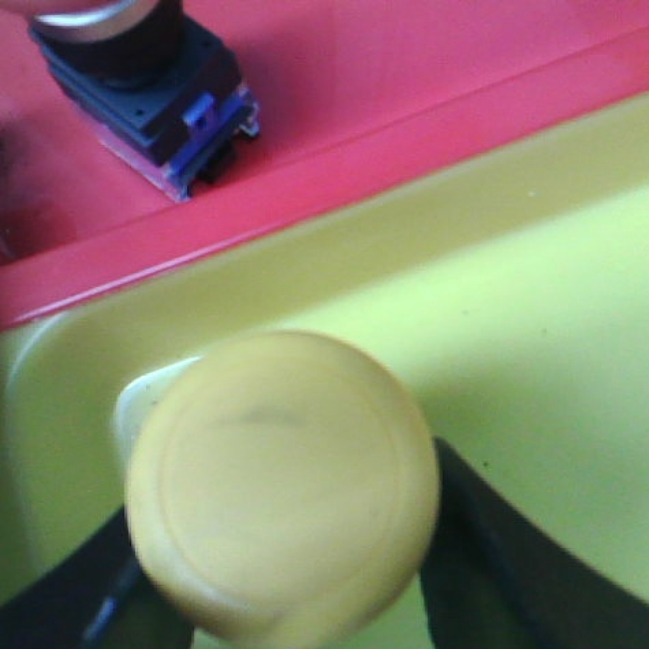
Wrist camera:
Prompt: Tell me how to nudge the arm so it's aiming right at the red tray at pixel (x=19, y=222). [centimetres]
Response: 8.0 cm left, then 3.0 cm up

Prompt: Okay so which is closer to the fingers, the yellow button at pixel (x=283, y=478) or the yellow tray at pixel (x=547, y=287)?
Response: the yellow button

Prompt: How far is the red tray at pixel (x=19, y=222) in front of your fingers, counting only the direction they point (centimetres)?
Response: 8.1 cm

